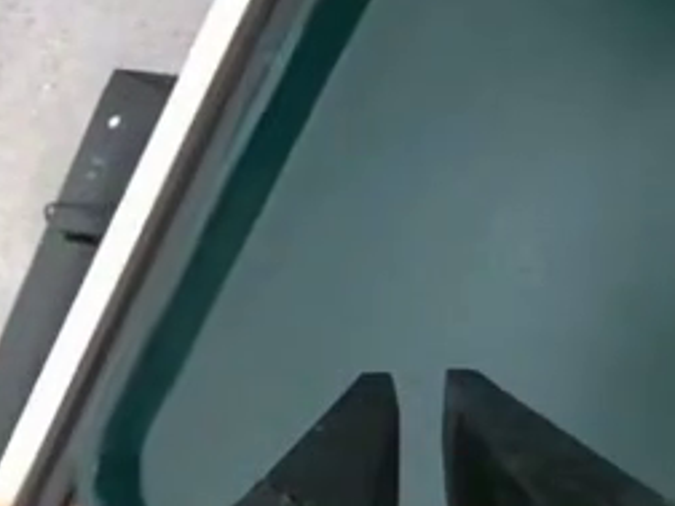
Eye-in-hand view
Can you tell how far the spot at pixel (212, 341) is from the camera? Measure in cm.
37.4

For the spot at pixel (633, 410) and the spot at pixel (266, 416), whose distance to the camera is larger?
spot at pixel (266, 416)

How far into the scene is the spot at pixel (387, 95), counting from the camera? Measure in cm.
34.7

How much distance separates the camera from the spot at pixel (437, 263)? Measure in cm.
34.1

